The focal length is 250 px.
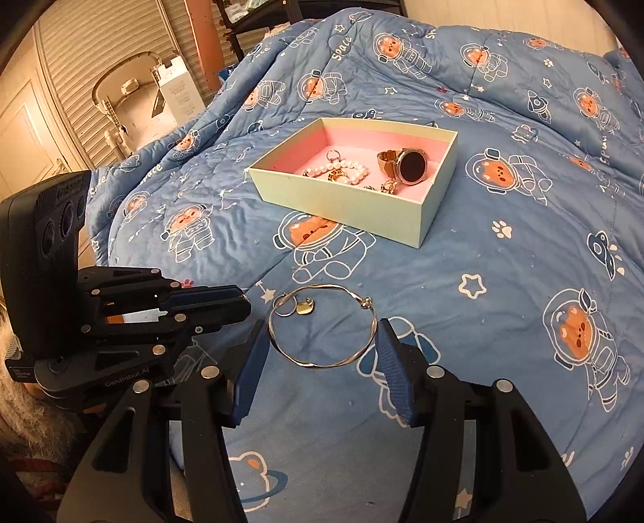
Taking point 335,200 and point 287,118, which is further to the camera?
point 287,118

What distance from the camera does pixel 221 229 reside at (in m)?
0.269

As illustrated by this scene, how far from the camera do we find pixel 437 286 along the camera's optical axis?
0.162m

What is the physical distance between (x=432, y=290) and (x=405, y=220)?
0.186 feet

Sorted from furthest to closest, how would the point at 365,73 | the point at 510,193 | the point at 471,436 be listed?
1. the point at 365,73
2. the point at 510,193
3. the point at 471,436

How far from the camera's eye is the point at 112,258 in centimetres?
33.2

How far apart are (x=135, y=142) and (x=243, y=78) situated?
3.629 feet

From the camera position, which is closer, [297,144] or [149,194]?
[297,144]

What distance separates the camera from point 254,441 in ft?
0.385

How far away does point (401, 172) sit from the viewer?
9.35 inches

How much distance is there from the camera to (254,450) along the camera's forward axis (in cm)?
11.3

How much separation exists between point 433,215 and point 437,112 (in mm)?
300

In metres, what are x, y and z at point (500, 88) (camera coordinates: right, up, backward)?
(0.335, 0.320, -0.285)

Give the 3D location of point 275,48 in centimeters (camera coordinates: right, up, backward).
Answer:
(-11.7, 54.0, -45.5)

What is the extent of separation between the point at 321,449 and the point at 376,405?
0.041m

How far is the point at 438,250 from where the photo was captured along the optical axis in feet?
0.598

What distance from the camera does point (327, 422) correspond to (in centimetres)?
11.9
